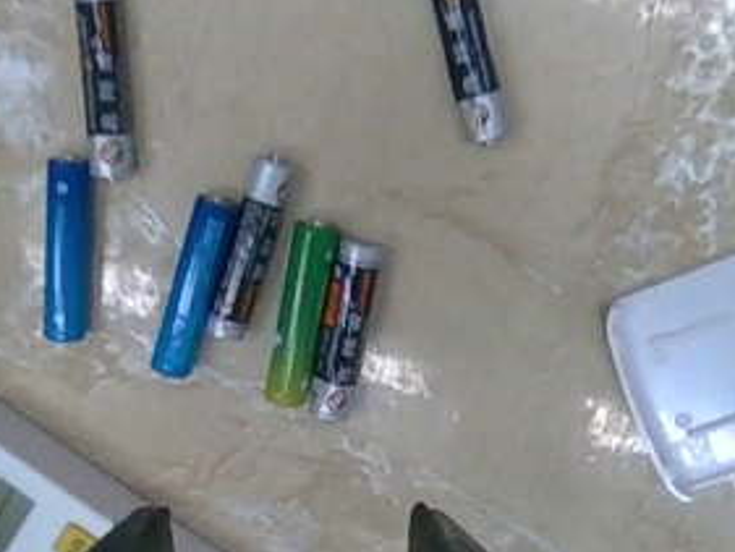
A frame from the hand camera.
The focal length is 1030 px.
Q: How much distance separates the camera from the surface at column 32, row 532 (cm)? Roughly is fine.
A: 24 centimeters
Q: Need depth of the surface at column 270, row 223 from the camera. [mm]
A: 231 millimeters
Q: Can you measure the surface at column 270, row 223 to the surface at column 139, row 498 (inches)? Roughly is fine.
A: 3 inches
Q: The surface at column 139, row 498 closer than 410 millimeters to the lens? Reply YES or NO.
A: YES
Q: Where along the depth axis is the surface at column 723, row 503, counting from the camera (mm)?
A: 240 millimeters
